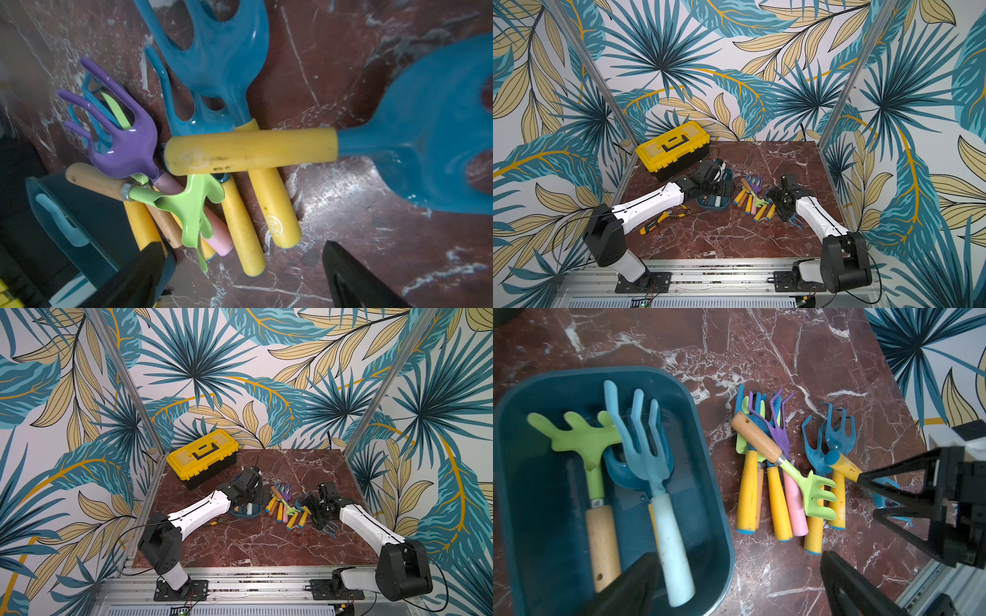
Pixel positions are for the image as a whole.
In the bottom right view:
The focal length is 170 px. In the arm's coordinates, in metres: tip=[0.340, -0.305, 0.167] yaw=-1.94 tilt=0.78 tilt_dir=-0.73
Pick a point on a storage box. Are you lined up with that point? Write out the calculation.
Storage box: at (709, 467)
Where the gripper would land if lowered straight down: (702, 529)
Gap right in the image ≈ -0.004 m
Gap up in the image ≈ 0.065 m
Image right, in the arm's axes = (cos(yaw), sin(yaw)) = (cos(-1.94), sin(-1.94)) = (-0.361, -0.933)
Image up, in the arm's axes = (-sin(yaw), cos(yaw)) = (0.933, -0.361)
Move = gap right · image right + gap up · image up = -0.004 · (-0.361, -0.933) + 0.065 · (0.933, -0.361) = (0.062, -0.020) m
Target = tip + move = (0.340, -0.305) + (0.062, -0.020) = (0.402, -0.325) m
Length of the move = √(0.062² + (-0.020)²) = 0.065 m
Lined up (within 0.02 m)? 0.065 ≥ 0.02, so no
